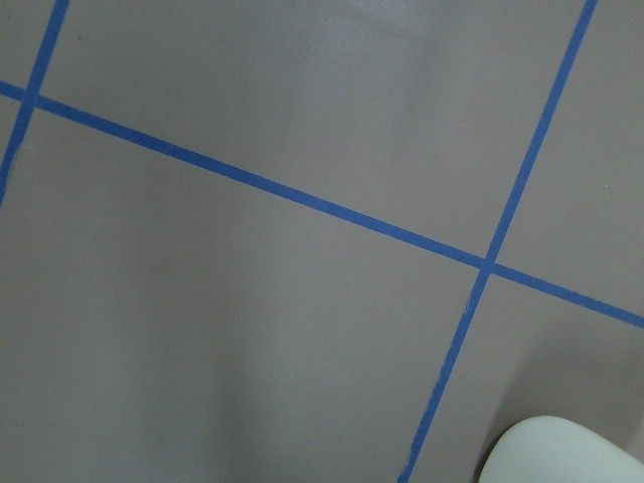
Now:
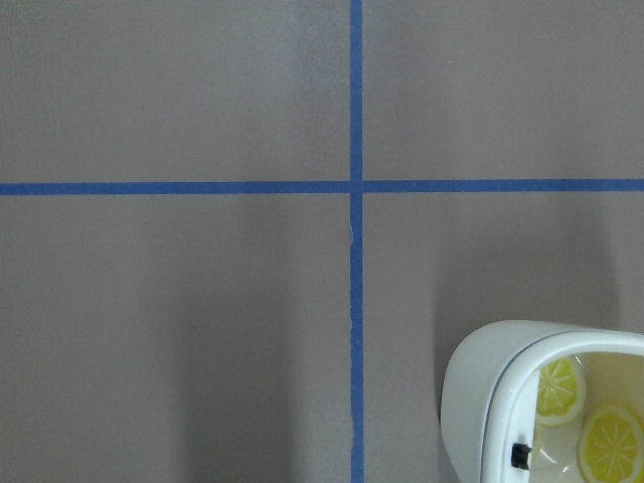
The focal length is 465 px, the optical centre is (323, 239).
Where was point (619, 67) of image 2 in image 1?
out of view
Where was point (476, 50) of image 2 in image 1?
[629, 185]
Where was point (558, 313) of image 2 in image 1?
[594, 419]
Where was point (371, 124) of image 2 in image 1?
[521, 216]
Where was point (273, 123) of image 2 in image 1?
[440, 182]
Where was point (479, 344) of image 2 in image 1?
[552, 445]
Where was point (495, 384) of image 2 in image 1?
out of view
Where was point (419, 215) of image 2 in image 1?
[526, 308]
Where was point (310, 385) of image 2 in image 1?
[387, 416]
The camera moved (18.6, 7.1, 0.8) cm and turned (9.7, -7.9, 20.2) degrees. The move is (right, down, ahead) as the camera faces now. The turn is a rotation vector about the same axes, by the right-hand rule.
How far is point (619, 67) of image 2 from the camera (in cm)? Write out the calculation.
In image 1: out of view, so can't triangulate
Estimated depth ≈ 38.0 cm
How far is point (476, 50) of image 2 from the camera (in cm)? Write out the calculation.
In image 1: (629, 185)
Lens distortion: small
Corrected for the turn = (629, 185) rotated by (-9.7, 7.9, -20.2) degrees = (691, 139)
Shift in x = 691 - 476 = 215 px
Pixels from centre = 691 - 323 = 368 px
Depth = (focal length × move right - pixels from centre × move ahead) / shift = (465 × 18.6 - 368 × 0.8) / 215 = (8649 - 294.4) / 215 = 8354.6 / 215 = 38.9 cm
